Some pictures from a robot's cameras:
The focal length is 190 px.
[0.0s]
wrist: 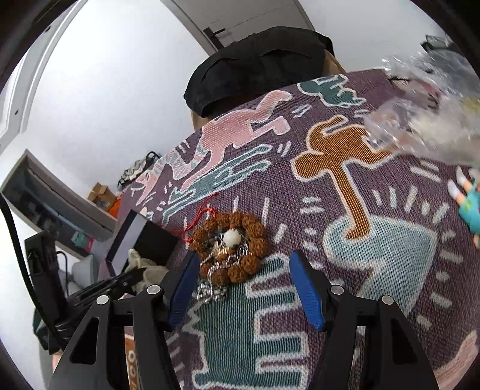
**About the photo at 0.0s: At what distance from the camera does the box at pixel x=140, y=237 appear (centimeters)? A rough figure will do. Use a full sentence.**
The picture puts the box at pixel x=140, y=237 at a depth of 22 cm.

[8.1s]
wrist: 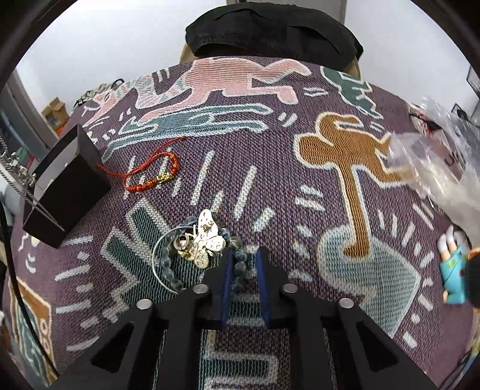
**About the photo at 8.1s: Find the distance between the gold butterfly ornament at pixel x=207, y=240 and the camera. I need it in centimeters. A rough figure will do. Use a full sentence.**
The gold butterfly ornament at pixel x=207, y=240 lies at roughly 13 cm from the camera.

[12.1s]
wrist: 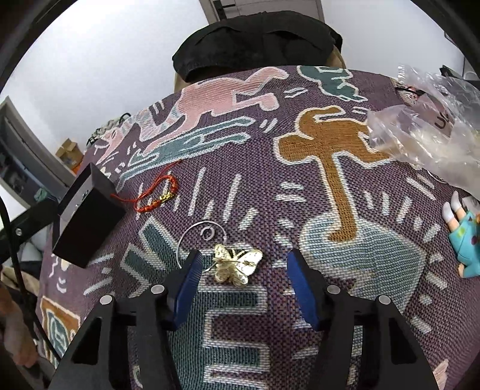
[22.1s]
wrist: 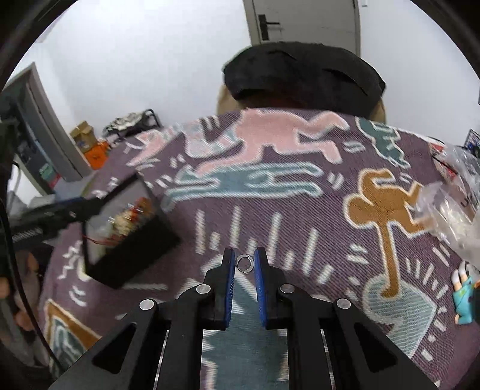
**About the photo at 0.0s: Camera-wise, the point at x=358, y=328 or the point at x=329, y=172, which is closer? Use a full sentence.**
Comparing how far the point at x=358, y=328 and the point at x=329, y=172 are from the camera, the nearer is the point at x=358, y=328.

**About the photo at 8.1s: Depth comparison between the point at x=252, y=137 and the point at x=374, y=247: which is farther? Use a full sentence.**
Of the two, the point at x=252, y=137 and the point at x=374, y=247, the farther is the point at x=252, y=137.

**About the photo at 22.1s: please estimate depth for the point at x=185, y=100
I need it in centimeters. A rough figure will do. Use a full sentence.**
Judging by eye, the point at x=185, y=100 is 143 cm from the camera.

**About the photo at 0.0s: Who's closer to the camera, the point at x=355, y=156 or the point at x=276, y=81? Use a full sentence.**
Of the point at x=276, y=81 and the point at x=355, y=156, the one nearer the lens is the point at x=355, y=156.

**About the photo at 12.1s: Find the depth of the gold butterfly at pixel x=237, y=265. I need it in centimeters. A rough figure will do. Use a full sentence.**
The camera sees the gold butterfly at pixel x=237, y=265 at a depth of 13 cm.

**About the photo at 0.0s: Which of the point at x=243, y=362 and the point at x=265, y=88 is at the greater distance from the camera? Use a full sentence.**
Between the point at x=243, y=362 and the point at x=265, y=88, the more distant from the lens is the point at x=265, y=88.

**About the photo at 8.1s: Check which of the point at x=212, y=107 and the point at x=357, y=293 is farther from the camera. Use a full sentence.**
Of the pair the point at x=212, y=107 and the point at x=357, y=293, the one farther out is the point at x=212, y=107.

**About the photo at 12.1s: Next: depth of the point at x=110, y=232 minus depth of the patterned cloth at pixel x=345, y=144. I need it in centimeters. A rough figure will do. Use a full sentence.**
The range offset of the point at x=110, y=232 beyond the patterned cloth at pixel x=345, y=144 is 3 cm.

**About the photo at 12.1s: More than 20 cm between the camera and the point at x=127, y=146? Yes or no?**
yes

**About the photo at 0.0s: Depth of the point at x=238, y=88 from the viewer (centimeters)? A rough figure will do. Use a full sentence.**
The point at x=238, y=88 lies at roughly 47 cm from the camera.

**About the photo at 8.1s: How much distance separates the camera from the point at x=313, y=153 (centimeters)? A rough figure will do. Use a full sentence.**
The camera is separated from the point at x=313, y=153 by 17 cm.

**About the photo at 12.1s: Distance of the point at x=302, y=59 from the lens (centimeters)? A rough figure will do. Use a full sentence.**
The point at x=302, y=59 lies at roughly 33 cm from the camera.

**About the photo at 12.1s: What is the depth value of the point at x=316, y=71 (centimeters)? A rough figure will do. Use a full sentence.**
The point at x=316, y=71 appears at a camera distance of 25 cm.

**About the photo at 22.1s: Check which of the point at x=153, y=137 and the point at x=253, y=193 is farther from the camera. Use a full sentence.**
As for the point at x=153, y=137 and the point at x=253, y=193, the farther away is the point at x=153, y=137.

